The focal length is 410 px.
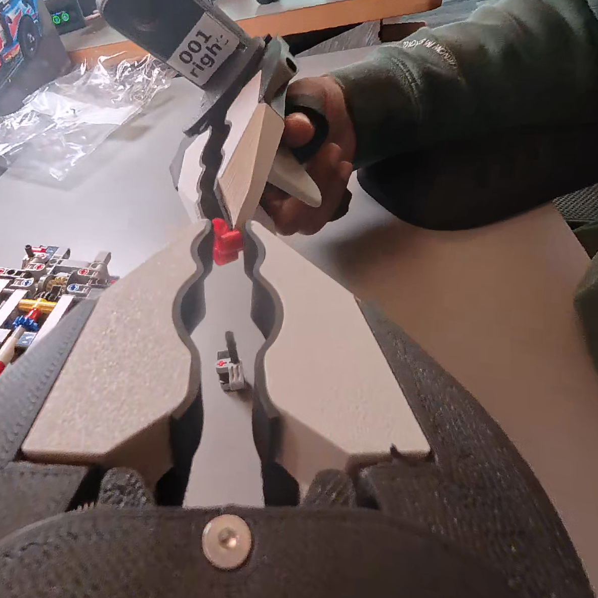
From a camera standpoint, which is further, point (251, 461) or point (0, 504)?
point (251, 461)

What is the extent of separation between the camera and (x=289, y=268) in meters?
0.108

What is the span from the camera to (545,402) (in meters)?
0.224

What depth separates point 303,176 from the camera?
208 millimetres

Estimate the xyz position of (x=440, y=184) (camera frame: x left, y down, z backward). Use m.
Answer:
(-0.102, -0.087, -0.318)

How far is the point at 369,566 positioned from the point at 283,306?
53 mm

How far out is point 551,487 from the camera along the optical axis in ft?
0.655

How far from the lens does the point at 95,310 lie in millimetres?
87

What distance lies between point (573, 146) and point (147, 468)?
0.376 metres

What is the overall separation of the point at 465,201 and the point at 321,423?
0.906ft

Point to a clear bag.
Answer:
[70, 114]

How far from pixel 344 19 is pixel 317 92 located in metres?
0.429

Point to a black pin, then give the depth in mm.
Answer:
(230,342), 231 mm

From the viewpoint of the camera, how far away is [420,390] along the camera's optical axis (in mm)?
81

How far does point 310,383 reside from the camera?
0.079 m

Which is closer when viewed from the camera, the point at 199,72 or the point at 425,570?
the point at 425,570

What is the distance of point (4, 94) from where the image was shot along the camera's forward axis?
0.496 m

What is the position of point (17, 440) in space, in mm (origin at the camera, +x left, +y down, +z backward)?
(45, 23, -61)

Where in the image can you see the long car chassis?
(39, 298)

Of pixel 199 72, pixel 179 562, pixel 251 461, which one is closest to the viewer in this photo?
pixel 179 562
